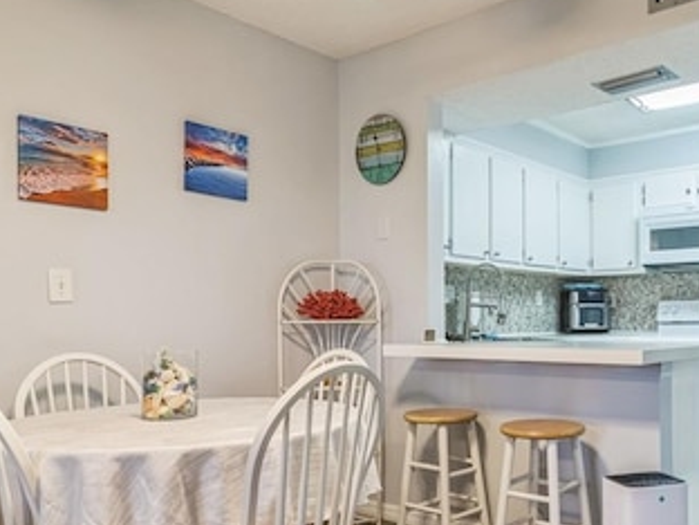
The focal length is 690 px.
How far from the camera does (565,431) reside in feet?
7.93

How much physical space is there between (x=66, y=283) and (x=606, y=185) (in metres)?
3.93

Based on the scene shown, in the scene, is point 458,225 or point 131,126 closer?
point 131,126

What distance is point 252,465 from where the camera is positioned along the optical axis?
1.59 metres

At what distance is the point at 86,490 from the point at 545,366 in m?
1.85

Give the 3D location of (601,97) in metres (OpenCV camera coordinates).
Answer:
(1.25, -0.81, 3.31)

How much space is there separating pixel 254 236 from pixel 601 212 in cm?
299

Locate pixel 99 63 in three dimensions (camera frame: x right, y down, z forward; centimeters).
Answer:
(-94, -75, 300)

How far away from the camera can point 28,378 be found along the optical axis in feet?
8.12

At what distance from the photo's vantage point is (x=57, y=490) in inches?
63.3

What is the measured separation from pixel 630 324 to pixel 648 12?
318cm

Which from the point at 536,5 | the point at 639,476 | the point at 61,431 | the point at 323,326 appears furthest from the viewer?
the point at 323,326

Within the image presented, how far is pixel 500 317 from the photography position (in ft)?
15.7

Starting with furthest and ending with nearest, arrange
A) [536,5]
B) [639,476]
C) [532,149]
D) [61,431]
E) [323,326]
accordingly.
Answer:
1. [532,149]
2. [323,326]
3. [536,5]
4. [639,476]
5. [61,431]

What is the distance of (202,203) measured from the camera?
10.8 feet

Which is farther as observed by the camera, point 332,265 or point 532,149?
point 532,149

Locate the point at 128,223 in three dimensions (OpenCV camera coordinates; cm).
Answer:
(-86, -14, 303)

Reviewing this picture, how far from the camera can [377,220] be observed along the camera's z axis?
362 centimetres

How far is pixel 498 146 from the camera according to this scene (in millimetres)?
4517

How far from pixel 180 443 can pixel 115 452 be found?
5.7 inches

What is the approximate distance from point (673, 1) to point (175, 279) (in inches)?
90.7

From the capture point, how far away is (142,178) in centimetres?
309

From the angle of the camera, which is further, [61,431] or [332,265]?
[332,265]
